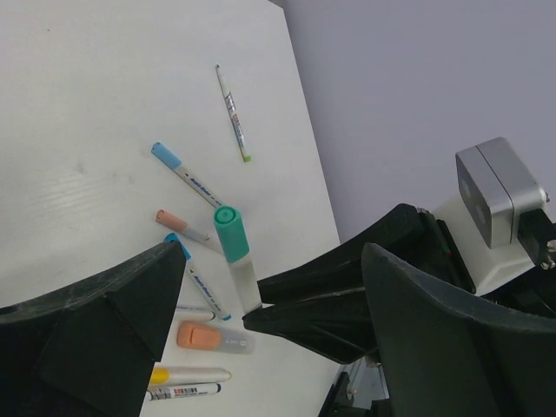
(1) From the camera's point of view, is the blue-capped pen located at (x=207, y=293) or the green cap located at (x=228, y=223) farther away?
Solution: The blue-capped pen
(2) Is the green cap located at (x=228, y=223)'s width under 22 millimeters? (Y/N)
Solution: Y
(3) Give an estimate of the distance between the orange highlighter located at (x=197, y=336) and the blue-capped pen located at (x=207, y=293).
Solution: Around 48 millimeters
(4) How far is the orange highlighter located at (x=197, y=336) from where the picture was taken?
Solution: Around 330 millimeters
